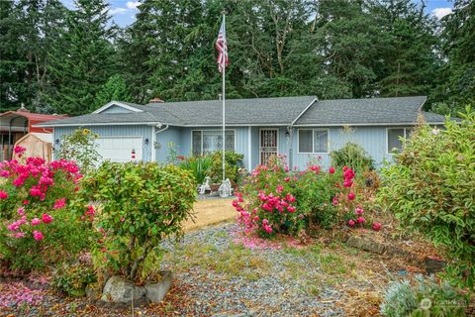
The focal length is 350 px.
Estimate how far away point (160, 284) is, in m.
3.152
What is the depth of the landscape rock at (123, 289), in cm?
307.4
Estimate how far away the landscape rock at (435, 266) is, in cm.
413.7
